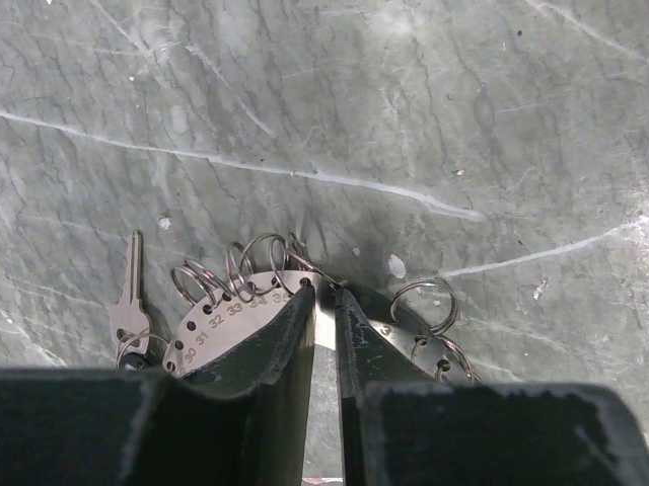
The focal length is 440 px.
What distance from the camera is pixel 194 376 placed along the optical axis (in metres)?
0.078

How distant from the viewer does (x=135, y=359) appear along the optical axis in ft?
0.631

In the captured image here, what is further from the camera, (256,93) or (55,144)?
(55,144)

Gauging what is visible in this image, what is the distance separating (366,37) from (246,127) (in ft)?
0.170

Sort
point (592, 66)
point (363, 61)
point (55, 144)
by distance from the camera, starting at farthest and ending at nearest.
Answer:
point (55, 144) → point (363, 61) → point (592, 66)

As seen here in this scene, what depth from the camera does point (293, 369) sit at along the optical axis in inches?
3.58

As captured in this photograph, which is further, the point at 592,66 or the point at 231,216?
the point at 231,216

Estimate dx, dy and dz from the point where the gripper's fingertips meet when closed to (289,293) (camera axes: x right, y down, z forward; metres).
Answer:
(-0.013, 0.000, 0.016)

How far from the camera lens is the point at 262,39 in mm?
152

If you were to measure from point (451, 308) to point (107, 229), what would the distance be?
0.144 meters

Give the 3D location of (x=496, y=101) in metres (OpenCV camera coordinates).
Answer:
(0.053, -0.043, 0.132)

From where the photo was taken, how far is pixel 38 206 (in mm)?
199

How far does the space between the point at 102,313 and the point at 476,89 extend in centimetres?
17.8

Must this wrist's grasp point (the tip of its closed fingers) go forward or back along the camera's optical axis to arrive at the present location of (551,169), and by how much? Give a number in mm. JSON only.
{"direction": "back", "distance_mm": 19}

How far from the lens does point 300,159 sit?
0.155 meters

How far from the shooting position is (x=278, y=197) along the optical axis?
0.528 ft

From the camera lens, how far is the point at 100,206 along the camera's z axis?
0.615 ft

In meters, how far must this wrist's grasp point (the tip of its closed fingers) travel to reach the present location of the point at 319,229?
0.025

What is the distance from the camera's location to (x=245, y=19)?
0.498ft

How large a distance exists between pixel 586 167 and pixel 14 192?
231mm

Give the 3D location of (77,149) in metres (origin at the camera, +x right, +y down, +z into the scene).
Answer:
(-0.103, -0.039, 0.186)

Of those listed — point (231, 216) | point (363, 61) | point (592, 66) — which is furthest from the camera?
point (231, 216)

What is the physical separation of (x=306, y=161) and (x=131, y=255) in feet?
0.288

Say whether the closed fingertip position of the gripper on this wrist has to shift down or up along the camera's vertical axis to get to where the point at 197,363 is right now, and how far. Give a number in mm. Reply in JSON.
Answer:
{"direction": "down", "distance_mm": 32}

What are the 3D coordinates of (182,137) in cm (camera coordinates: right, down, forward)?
(-5.4, -4.0, 16.9)

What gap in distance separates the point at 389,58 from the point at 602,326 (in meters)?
0.109
